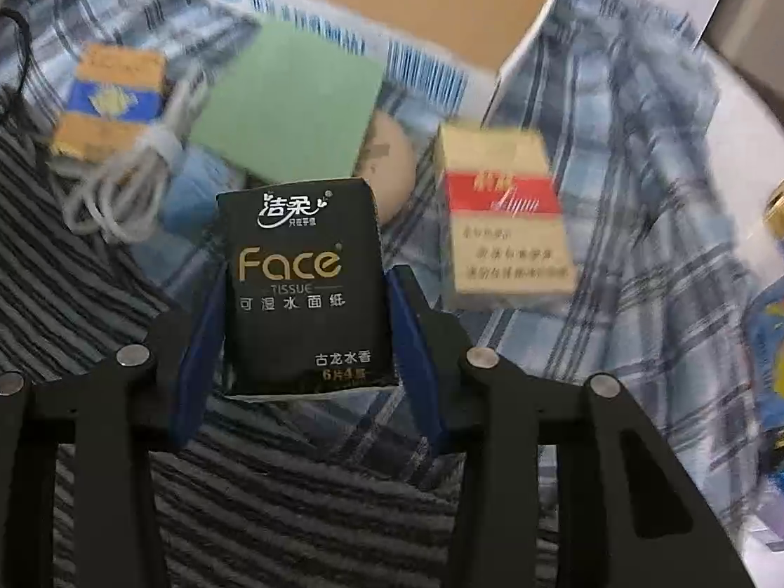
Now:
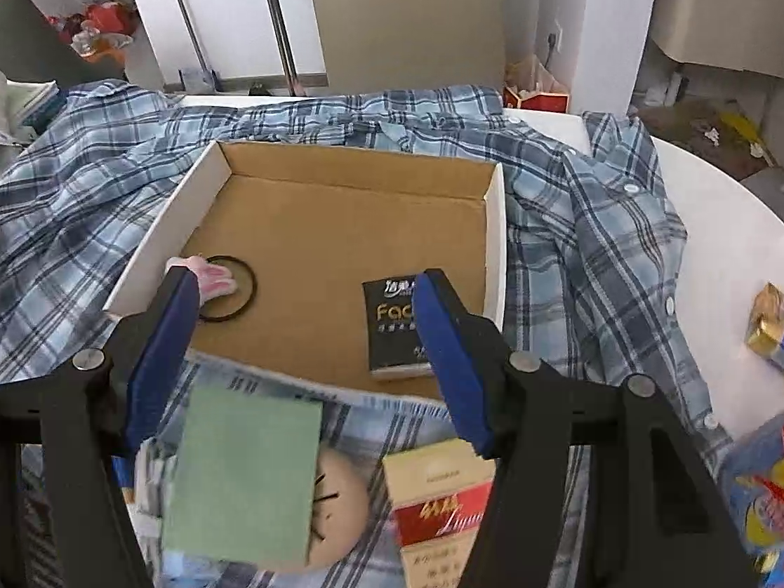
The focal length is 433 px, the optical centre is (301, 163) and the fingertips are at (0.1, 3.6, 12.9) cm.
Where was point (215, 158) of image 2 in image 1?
out of view
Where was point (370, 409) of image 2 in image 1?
[427, 101]
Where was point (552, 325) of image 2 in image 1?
[596, 98]
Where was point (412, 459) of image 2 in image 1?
[468, 135]
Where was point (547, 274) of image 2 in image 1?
[595, 64]
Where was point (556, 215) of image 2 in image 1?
[608, 27]
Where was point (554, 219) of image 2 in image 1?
[606, 29]
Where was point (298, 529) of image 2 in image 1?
[342, 157]
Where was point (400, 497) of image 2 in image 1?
[454, 161]
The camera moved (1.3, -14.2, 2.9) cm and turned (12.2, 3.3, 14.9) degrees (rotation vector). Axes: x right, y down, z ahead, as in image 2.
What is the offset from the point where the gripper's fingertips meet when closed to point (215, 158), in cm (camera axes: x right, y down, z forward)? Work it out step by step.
Match in image 1: out of view, so can't triangulate
Depth by eye: about 37.5 cm
Right of the camera: about -7.6 cm
Down from the camera: about -0.5 cm
Offset = (right, down, depth) - fingertips = (-7.6, -0.5, 37.5) - (0.1, 3.6, 12.9) = (-7.7, -4.1, 24.6) cm
Between the fingers? no
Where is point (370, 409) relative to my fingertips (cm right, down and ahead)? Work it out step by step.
Match in image 1: (427, 101)
Lens distortion: too large to triangulate
Depth by eye: about 22.2 cm
Right of the camera: about 4.0 cm
Down from the camera: about 14.4 cm
Offset = (right, down, depth) - fingertips = (4.0, 14.4, 22.2) - (0.1, 3.6, 12.9) = (3.9, 10.8, 9.3) cm
Between the fingers? no
